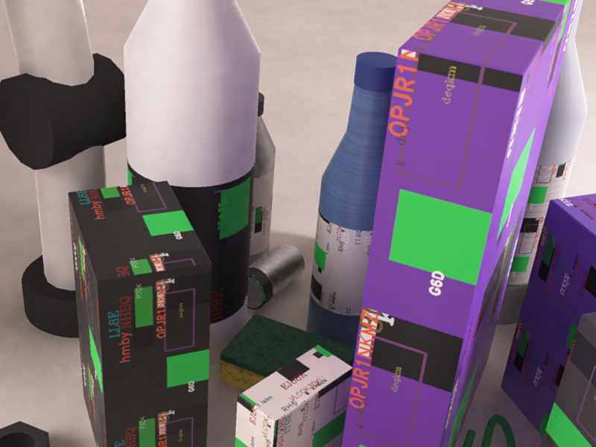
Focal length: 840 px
[request] Determine whether the box located at (141,316) is positioned farther from the camera than the bottle located at (350,205). Yes or no?
[reply] no
[request] Is the distance from the camera to the battery located at (273,273) greater than the distance to pixel (175,378)? Yes or no?
[reply] yes
[request] Along the optical axis, what's the offset from pixel (439,205) to pixel (311,194)?
[reply] roughly 474 millimetres
[request] How far into the scene is pixel (304,445), counting from the camera?
[reply] roughly 510 millimetres
[request] How far from the battery located at (273,273) is the box located at (141,316)?
[reply] roughly 244 millimetres
[request] how far away is pixel (248,42) from pixel (384,415)
[reply] roughly 243 millimetres
